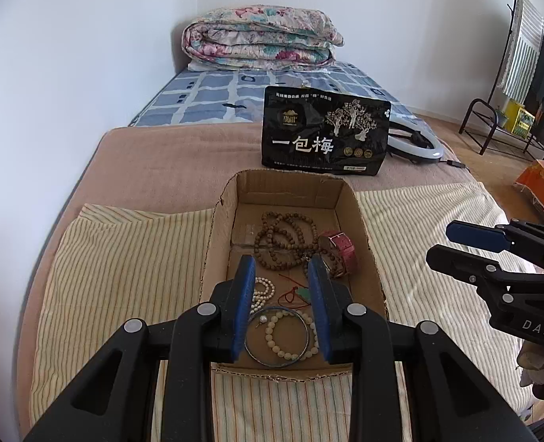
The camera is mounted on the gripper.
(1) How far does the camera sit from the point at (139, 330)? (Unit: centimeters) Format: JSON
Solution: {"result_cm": 6.9}
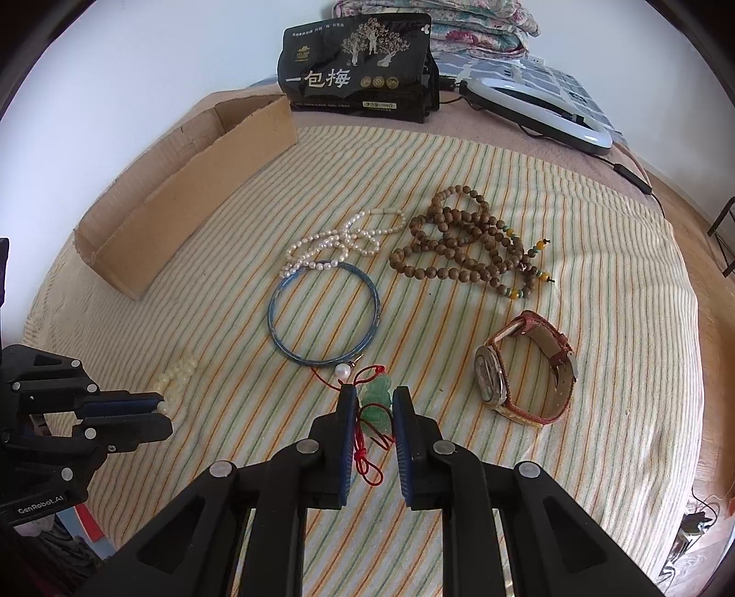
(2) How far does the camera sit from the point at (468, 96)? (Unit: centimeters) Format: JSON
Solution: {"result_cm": 31.5}
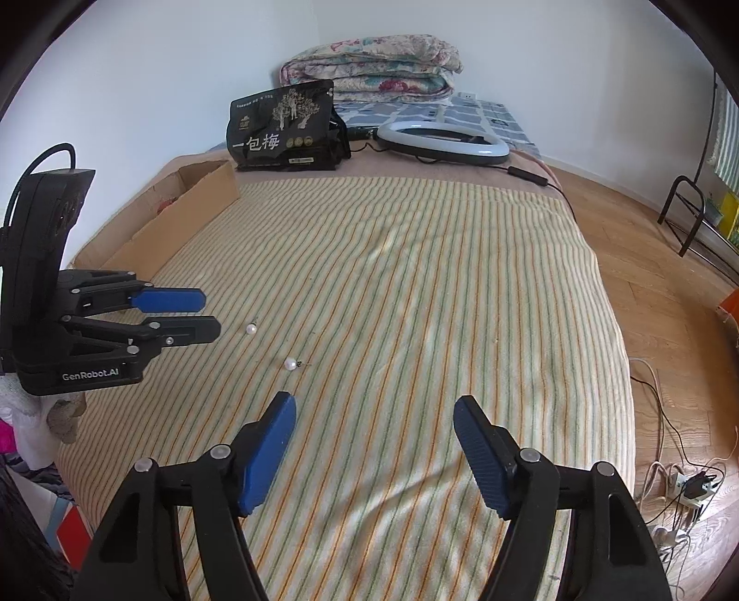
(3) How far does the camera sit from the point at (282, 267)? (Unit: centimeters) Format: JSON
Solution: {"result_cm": 25.7}
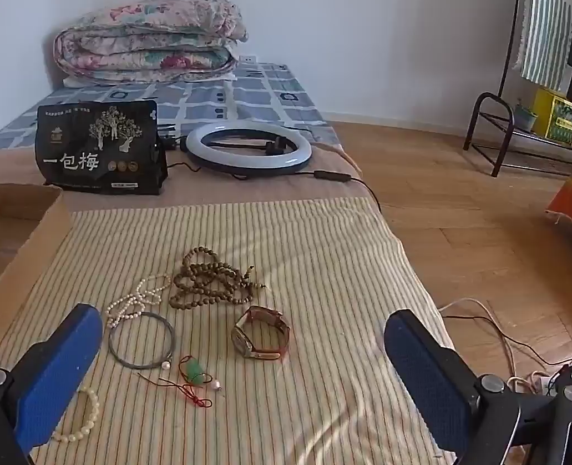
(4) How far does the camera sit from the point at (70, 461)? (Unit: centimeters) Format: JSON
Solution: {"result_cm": 20.1}
